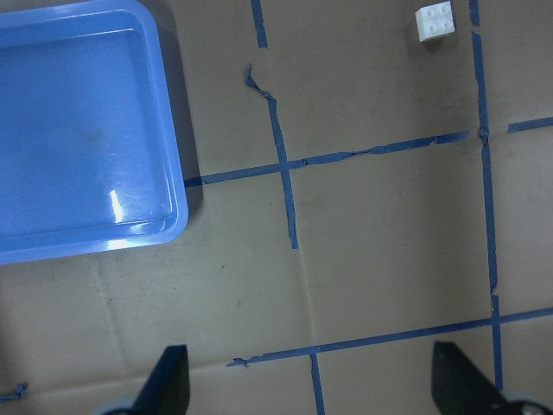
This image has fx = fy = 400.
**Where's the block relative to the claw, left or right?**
right

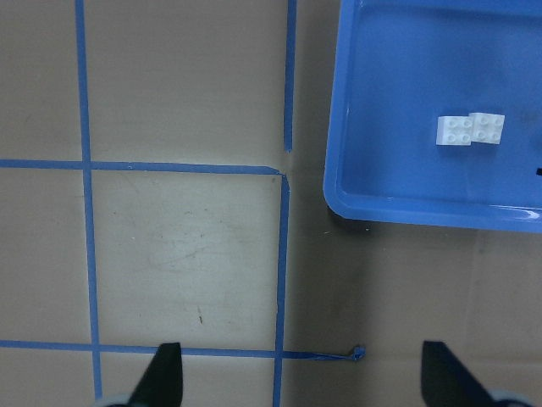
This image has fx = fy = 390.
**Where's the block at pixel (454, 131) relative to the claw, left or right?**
right

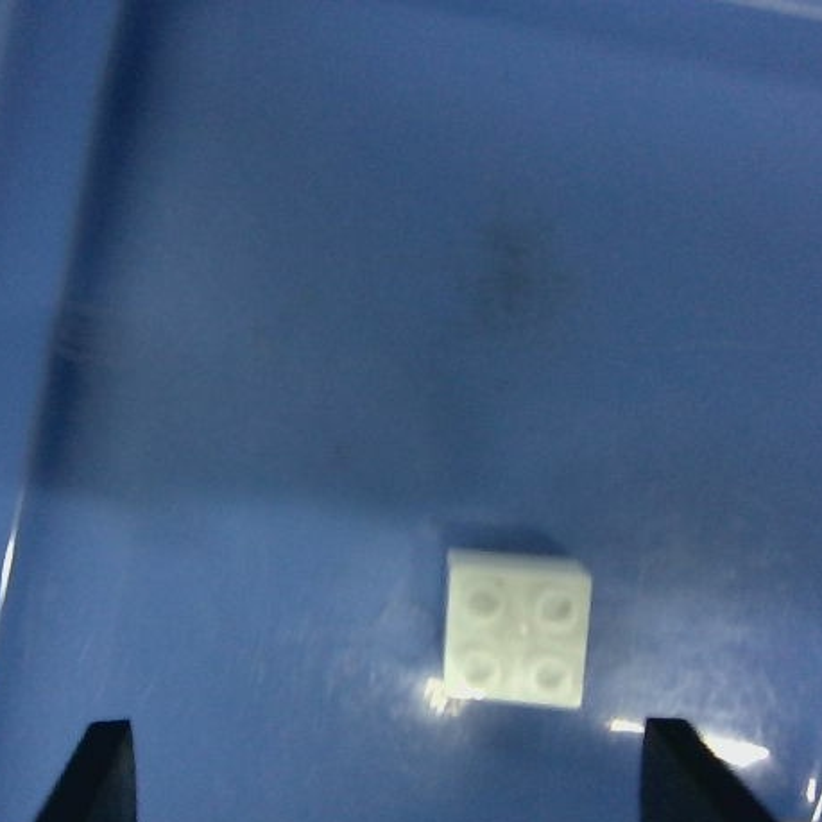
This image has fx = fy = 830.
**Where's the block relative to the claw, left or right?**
right

